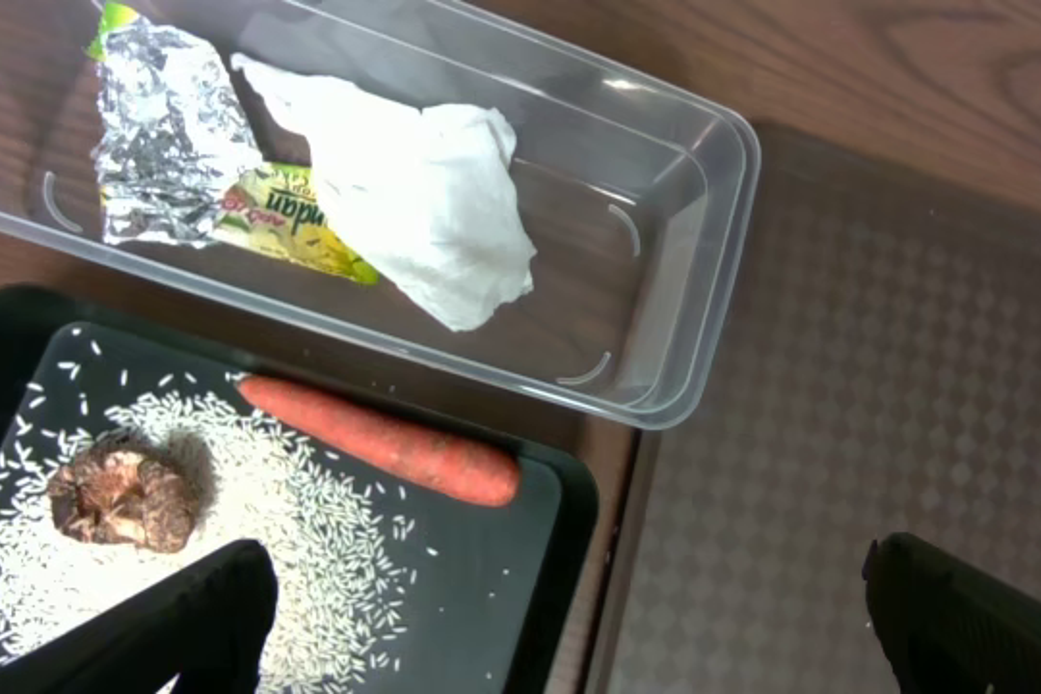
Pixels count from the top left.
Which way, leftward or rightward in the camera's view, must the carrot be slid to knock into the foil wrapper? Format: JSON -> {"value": "leftward"}
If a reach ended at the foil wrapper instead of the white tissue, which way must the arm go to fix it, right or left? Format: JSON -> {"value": "right"}
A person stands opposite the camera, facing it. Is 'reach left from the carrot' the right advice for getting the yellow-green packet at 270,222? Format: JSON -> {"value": "no"}
